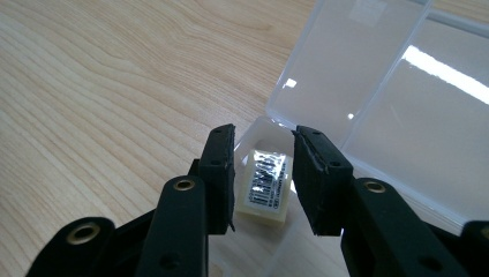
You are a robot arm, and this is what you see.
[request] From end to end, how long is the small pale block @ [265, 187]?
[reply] 2.5 centimetres
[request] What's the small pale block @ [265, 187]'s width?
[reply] 1.7 centimetres
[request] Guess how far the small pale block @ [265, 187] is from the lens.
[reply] 9.4 centimetres
